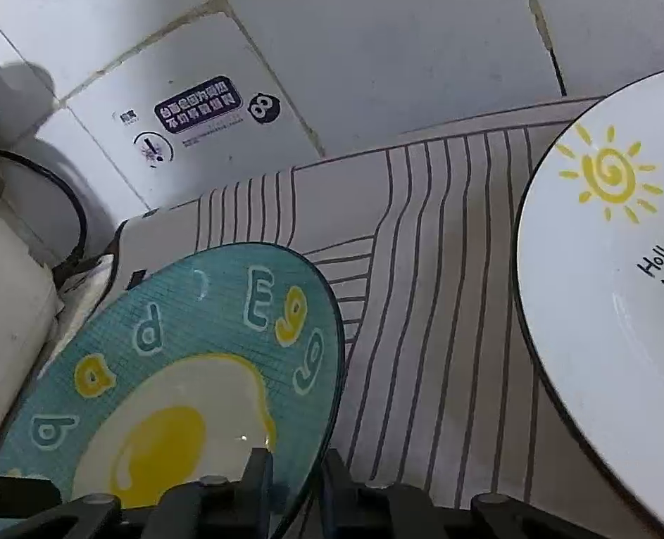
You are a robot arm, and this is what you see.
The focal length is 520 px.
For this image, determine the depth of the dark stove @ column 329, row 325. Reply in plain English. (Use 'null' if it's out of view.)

null

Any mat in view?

yes

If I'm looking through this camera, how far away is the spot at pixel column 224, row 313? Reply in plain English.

I'd estimate 209 millimeters.

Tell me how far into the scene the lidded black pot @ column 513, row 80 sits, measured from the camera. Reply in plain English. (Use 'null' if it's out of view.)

null

